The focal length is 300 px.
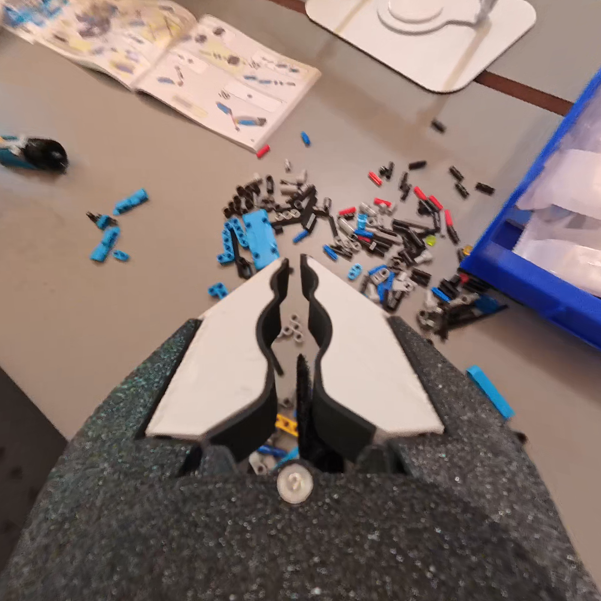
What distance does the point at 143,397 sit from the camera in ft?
0.234

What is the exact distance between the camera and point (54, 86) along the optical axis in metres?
0.361

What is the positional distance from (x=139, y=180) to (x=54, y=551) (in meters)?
0.337

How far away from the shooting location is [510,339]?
237 millimetres

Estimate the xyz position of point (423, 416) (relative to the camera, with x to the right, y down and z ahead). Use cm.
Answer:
(2.7, 2.5, 6.7)

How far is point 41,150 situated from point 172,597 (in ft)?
1.322

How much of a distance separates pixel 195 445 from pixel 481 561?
5.1 centimetres

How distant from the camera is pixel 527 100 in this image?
29.9 centimetres

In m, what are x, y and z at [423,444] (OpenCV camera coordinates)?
(0.025, 0.029, 0.062)

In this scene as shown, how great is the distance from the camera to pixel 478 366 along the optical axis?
23.4cm

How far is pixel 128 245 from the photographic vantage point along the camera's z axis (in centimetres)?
29.1

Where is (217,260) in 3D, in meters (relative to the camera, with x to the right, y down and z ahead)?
(-0.075, -0.037, 0.269)

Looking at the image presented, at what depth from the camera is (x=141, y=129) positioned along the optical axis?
1.085 ft

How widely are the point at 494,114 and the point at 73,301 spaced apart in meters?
0.447

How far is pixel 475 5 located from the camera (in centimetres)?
33.1

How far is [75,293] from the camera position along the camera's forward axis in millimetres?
281

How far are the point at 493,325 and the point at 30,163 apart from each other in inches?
18.60

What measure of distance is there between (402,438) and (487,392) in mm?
198
